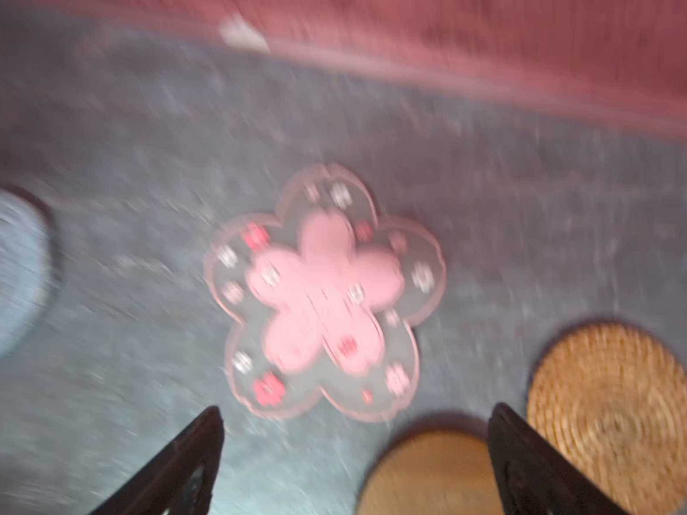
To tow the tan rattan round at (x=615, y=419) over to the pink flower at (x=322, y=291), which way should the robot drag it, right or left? Left
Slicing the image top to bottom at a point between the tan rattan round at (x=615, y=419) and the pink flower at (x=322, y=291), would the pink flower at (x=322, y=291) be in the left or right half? Left
